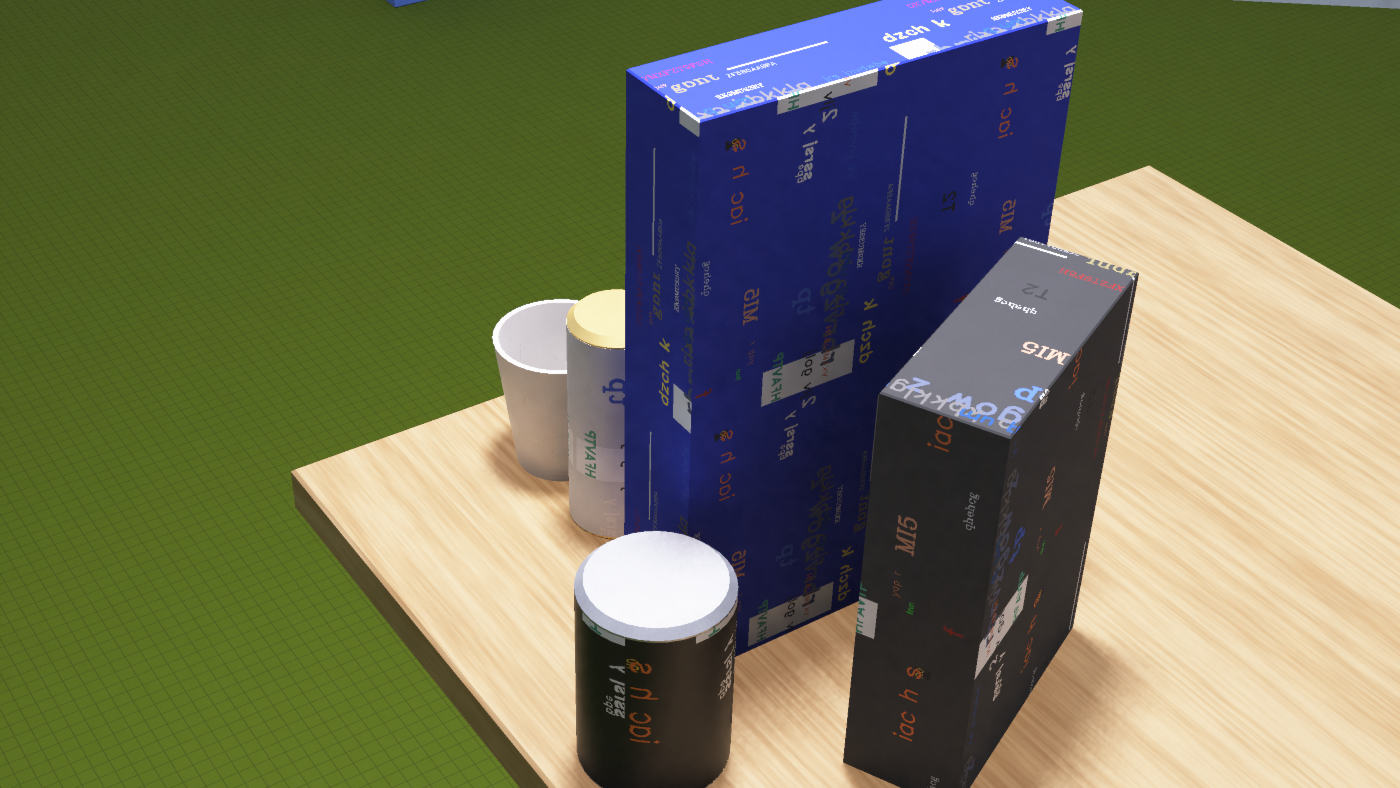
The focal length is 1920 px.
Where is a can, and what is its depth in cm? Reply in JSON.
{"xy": [654, 661], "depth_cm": 84.2}
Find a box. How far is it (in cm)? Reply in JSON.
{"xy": [816, 264], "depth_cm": 86.6}
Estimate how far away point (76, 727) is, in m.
2.225
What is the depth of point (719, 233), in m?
0.822
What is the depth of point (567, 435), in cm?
107.1
